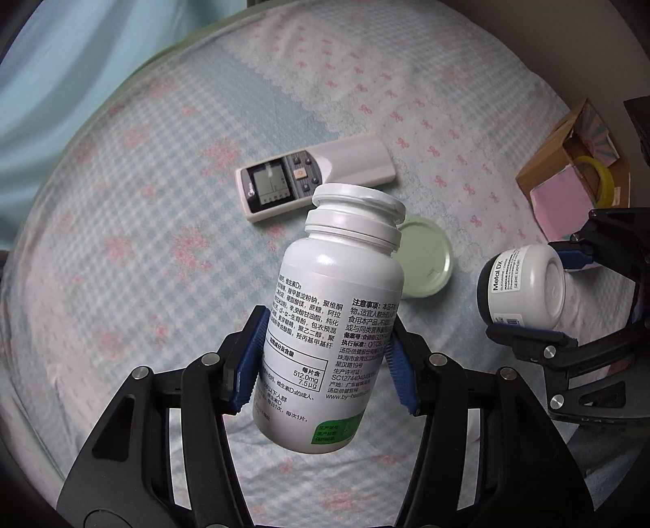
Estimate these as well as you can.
1. Which vertical edge of the frame is not the closest one to the round green lid, left or right?
left
2. Would someone who claims the round green lid lies right of the image centre be mistaken?
no
